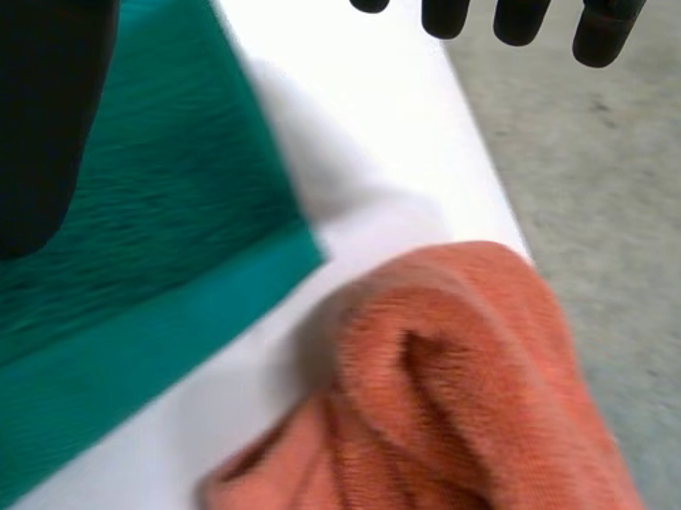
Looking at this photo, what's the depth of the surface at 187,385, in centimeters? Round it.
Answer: Roughly 15 cm.
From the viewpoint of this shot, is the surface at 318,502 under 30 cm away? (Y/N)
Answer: Y.
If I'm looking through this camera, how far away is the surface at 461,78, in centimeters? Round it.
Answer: It's 51 cm away.
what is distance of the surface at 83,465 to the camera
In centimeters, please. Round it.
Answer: Approximately 12 cm.
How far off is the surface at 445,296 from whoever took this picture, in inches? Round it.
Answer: Roughly 5 in from the viewpoint.
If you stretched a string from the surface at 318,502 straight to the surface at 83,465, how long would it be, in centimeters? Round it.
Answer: Close to 6 cm.
